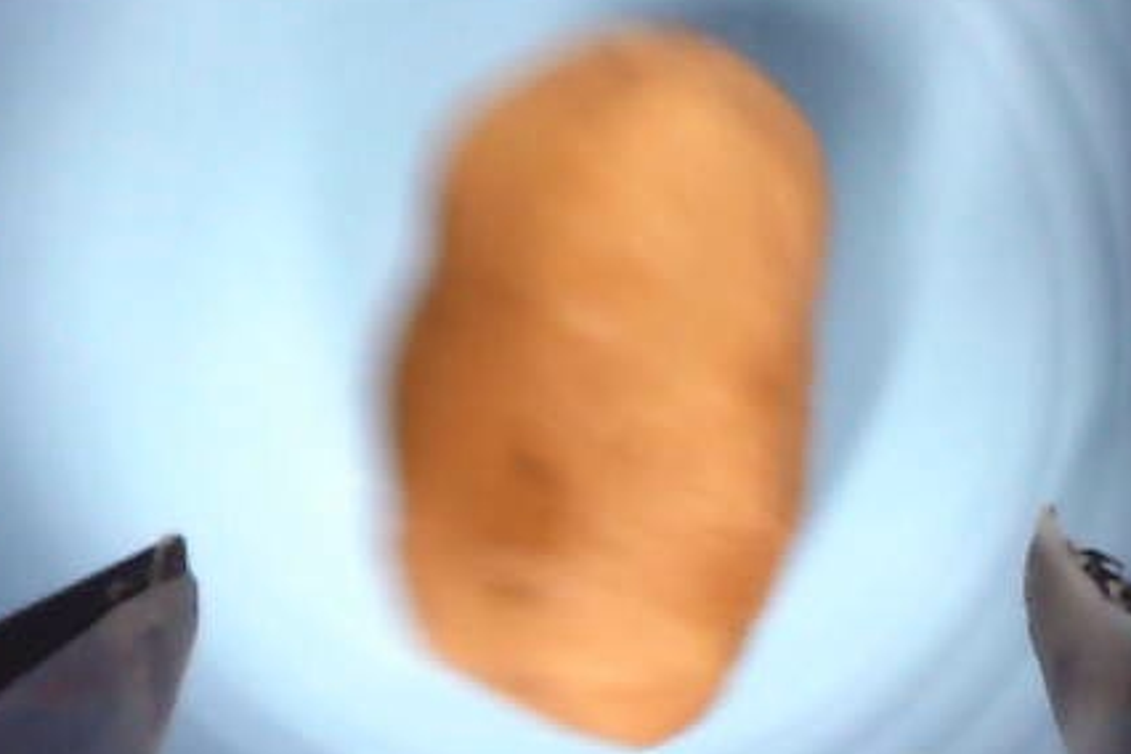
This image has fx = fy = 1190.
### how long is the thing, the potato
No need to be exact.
4 in

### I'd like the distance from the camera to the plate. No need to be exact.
7 in

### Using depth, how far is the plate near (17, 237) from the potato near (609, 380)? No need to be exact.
4 in

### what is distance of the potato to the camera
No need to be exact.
6 in

